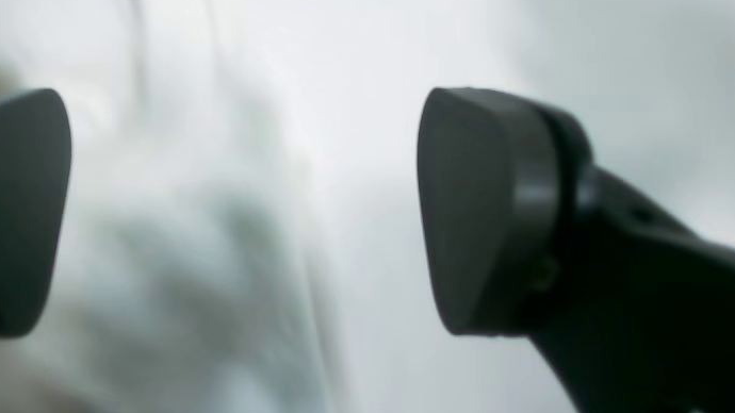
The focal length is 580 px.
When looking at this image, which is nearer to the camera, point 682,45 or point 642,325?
point 642,325

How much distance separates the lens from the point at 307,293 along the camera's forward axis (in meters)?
0.202

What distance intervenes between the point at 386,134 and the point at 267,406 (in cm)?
10.3

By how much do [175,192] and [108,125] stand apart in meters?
0.038

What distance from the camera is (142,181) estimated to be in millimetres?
204

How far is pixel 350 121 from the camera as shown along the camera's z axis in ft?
0.709

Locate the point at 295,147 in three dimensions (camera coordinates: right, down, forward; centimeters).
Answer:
(-2.7, -2.2, 21.2)

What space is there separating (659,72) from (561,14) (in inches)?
1.63

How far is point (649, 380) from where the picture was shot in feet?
0.242

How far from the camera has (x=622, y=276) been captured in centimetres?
7.6

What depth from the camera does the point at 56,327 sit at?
18.8 centimetres

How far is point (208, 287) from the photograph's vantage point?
0.652ft

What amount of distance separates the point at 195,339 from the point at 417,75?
0.126 meters

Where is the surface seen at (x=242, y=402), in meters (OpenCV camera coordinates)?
(-0.042, 0.065, 0.192)

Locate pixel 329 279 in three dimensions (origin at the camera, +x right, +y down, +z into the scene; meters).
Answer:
(-0.014, 0.025, 0.203)

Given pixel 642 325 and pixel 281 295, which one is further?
pixel 281 295

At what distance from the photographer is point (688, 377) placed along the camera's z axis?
0.227ft

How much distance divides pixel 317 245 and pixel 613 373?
13.6 cm

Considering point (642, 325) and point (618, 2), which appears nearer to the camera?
point (642, 325)

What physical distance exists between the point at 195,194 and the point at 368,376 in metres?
0.086

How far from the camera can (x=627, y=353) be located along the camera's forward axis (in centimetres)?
7.6
